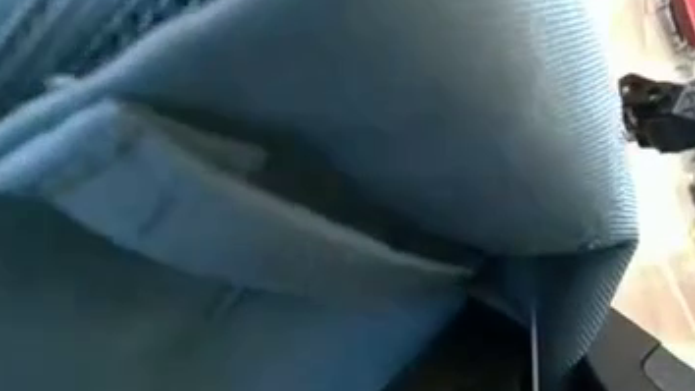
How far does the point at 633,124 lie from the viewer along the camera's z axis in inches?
28.45

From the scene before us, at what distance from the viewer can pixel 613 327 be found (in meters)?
0.08

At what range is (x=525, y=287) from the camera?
0.269ft

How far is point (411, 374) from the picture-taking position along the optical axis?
6.8 cm

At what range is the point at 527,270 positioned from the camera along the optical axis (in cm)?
8.3

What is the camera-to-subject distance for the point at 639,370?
64mm

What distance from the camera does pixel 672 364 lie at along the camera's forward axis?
0.06 m

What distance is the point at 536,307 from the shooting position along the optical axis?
83mm

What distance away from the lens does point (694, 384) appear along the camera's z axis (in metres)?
0.06
